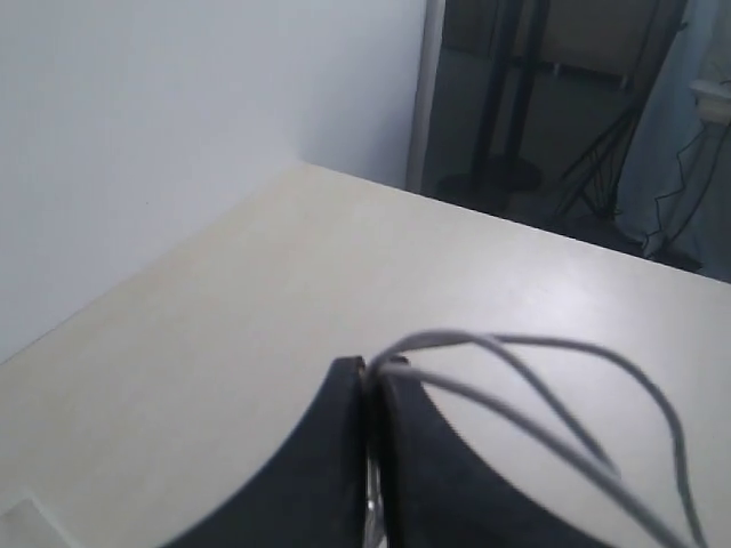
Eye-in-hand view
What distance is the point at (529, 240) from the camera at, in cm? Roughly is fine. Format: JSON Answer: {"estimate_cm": 80}
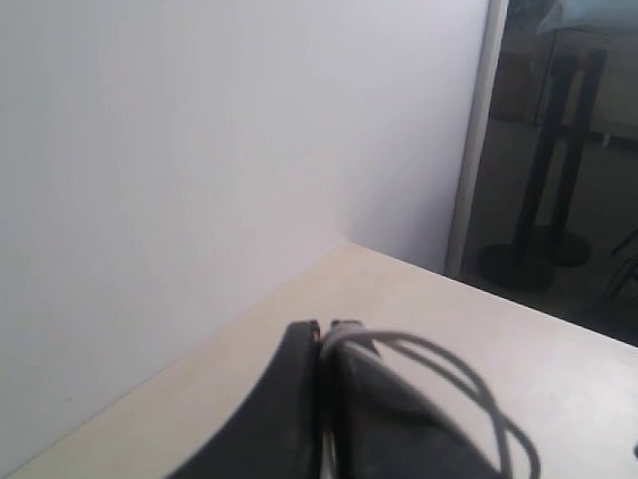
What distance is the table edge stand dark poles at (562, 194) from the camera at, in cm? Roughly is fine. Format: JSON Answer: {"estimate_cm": 261}
